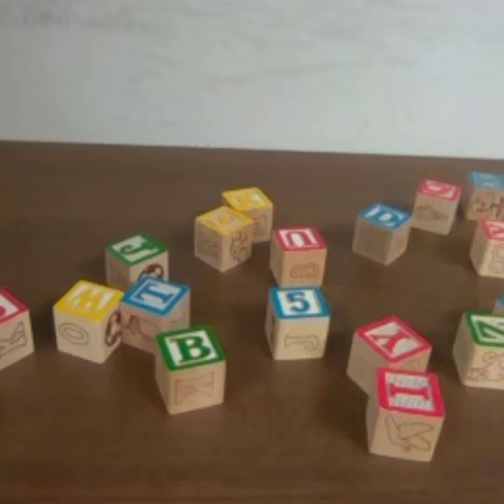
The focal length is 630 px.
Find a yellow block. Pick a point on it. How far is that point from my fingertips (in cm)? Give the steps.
Where the fingertips would meet: pixel (222, 453), depth ≈ 9.5 cm
Yellow block: pixel (92, 302), depth ≈ 35.9 cm
Forward = object depth - fingertip depth = 35.9 - 9.5 = 26.4 cm
Right of the fingertips ≈ -7.6 cm
Down from the fingertips ≈ 0.8 cm
Distance = √(forward² + right² + down²) = √(26.4² + (-7.6)² + 0.8²) = 27.5 cm
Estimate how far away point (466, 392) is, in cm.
35.2
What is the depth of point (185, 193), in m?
0.545
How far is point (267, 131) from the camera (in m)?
0.625
